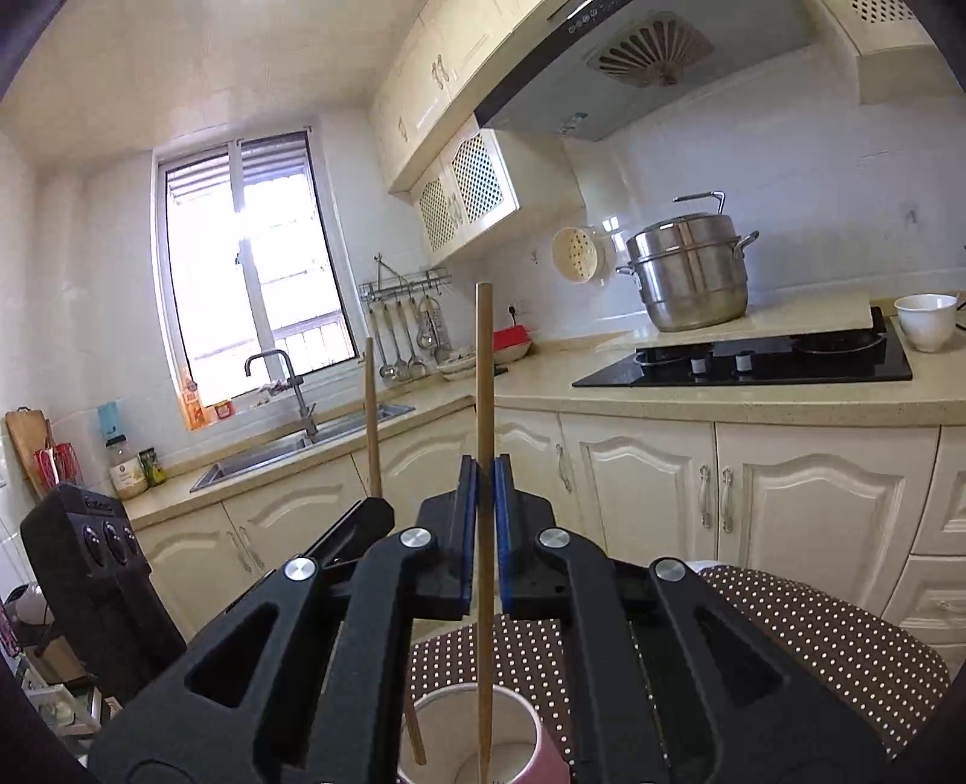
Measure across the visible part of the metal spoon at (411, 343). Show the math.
Actual size: about 37.0 cm
Edges: (400, 299), (420, 377)
Apparent size = sqrt((420 - 400)^2 + (377 - 299)^2) = 81 px
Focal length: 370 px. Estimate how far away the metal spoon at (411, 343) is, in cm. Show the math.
Depth = focal length * actual size / apparent size = 370 * 37.0 / 81 = 169.0 cm
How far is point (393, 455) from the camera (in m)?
1.07
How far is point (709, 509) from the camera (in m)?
0.56
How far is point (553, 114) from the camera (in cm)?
85.7
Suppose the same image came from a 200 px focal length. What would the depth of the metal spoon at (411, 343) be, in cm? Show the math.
Depth = focal length * actual size / apparent size = 200 * 37.0 / 81 = 91.4 cm
